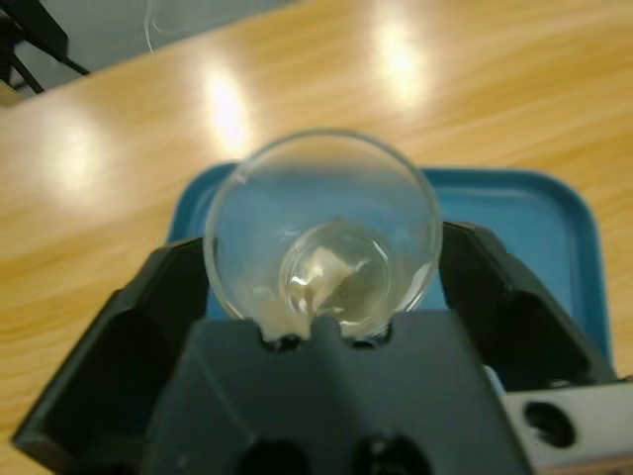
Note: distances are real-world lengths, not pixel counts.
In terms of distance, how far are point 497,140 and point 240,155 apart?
16.8cm

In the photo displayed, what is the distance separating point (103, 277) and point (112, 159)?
0.093m

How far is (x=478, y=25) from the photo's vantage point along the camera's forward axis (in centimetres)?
20.9

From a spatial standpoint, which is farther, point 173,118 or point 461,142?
point 173,118

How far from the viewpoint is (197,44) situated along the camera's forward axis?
0.244m

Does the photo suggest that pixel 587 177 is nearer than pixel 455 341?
No

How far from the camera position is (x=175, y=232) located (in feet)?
0.600

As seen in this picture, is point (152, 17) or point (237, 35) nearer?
point (237, 35)

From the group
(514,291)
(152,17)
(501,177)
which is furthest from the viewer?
(152,17)

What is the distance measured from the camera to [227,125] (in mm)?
215

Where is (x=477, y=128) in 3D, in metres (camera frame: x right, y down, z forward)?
(0.098, -0.081, 0.186)

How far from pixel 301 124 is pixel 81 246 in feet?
0.577

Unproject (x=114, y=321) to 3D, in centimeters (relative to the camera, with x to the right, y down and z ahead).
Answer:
(-4.9, 1.5, 6.9)

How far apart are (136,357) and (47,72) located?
2.126 m

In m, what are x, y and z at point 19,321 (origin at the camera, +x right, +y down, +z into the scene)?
(-0.207, 0.044, 0.194)

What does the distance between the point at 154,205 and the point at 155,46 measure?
171.4cm

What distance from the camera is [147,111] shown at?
23.1cm

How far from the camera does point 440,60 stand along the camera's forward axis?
20.5 centimetres

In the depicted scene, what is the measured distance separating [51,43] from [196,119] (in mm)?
1274

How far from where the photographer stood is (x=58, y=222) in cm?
21.3

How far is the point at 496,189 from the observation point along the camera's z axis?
0.170 metres

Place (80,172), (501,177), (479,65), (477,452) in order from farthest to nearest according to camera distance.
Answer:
(80,172) → (479,65) → (501,177) → (477,452)

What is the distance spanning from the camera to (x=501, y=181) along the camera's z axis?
0.547 feet
